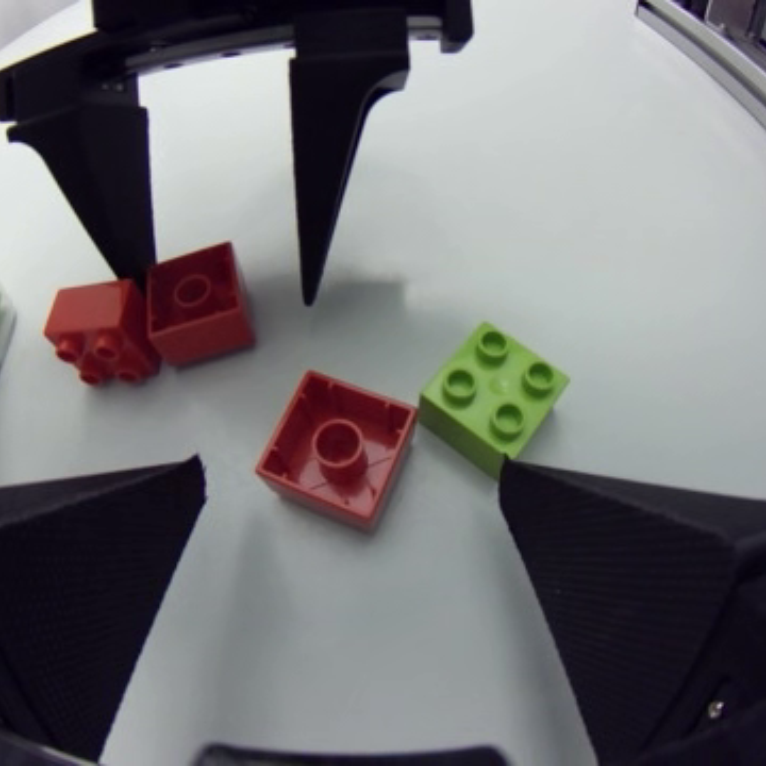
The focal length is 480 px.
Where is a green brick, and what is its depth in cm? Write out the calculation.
Pixel: (490, 394)
Edge pixels: (445, 364), (536, 431)
Span in pixels = √((536 − 445)² + (431 − 364)²) = 113 px
Real span ≈ 3.1 cm
Depth = focal length × real span / span in pixels = 480 × 3.1 / 113 = 13.2 cm
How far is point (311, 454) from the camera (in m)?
0.132
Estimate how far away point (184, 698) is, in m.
0.104
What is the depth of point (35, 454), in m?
0.147
